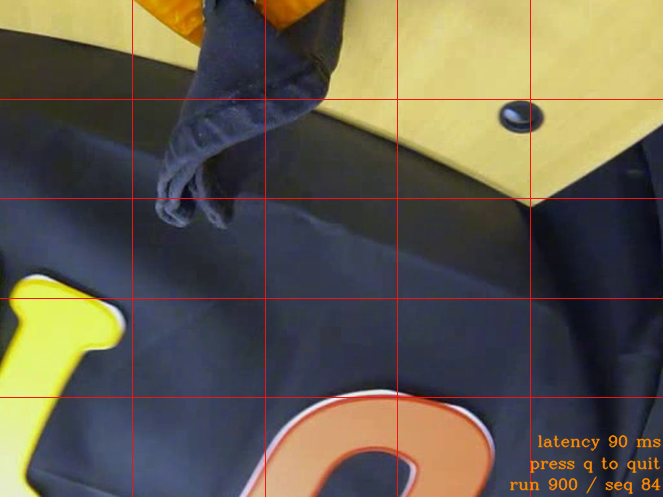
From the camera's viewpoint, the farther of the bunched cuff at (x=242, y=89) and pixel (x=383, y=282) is pixel (x=383, y=282).
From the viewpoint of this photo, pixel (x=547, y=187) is 59 centimetres away.
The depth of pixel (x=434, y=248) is 44 centimetres.
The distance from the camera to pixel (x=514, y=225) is 51 centimetres.
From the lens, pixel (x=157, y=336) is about 32 centimetres away.
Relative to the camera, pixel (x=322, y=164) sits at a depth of 43 centimetres.
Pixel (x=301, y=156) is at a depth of 43 centimetres.
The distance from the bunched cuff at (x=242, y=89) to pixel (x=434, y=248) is 36 centimetres.
